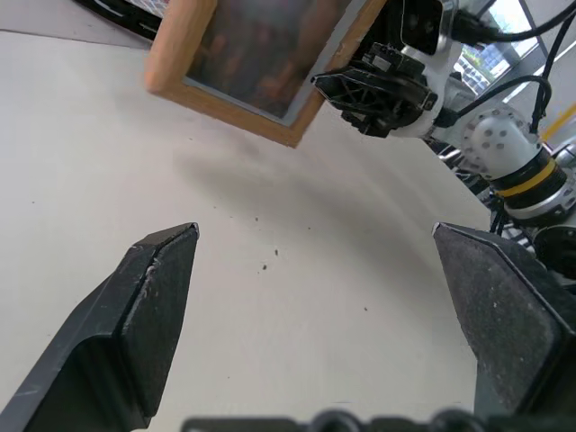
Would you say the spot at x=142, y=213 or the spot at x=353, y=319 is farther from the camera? The spot at x=353, y=319
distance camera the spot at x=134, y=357 6.3 cm
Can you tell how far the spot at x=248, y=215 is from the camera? 24.3 cm
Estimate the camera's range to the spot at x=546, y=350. 6.1 cm
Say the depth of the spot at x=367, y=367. 21.9 cm
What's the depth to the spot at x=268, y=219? 25.4 cm
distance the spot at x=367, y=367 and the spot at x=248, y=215 12.4 cm
